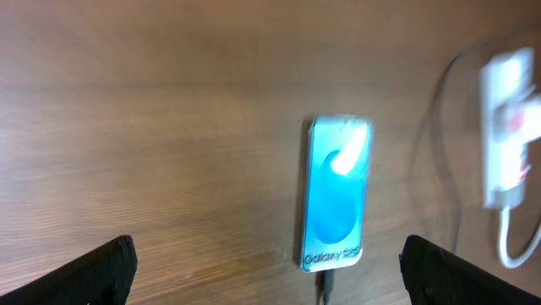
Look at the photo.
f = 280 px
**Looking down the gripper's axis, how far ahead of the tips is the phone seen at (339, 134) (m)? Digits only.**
0.17

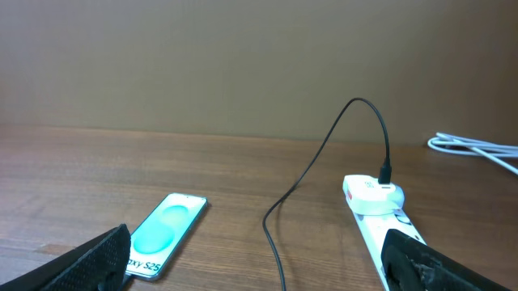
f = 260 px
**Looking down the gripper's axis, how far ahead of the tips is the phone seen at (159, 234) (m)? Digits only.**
0.19

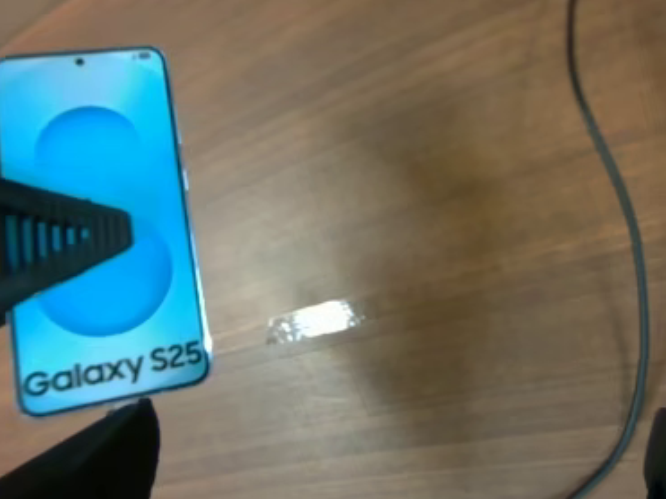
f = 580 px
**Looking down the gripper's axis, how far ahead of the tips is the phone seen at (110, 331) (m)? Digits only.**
0.11

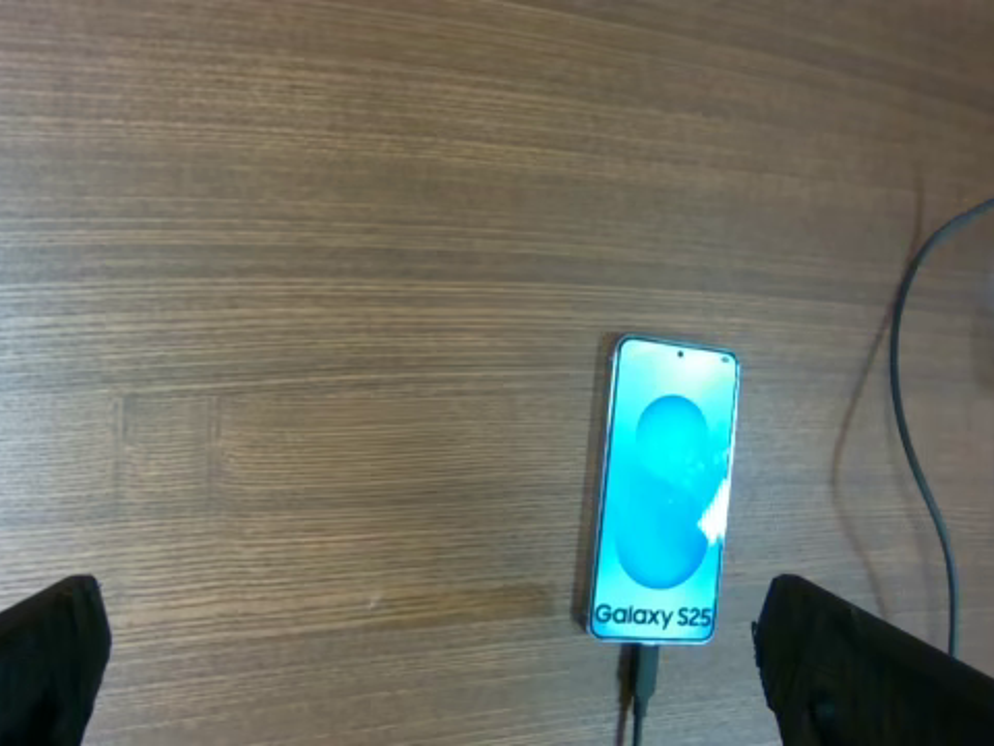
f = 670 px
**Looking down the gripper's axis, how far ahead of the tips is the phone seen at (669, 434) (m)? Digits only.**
0.21

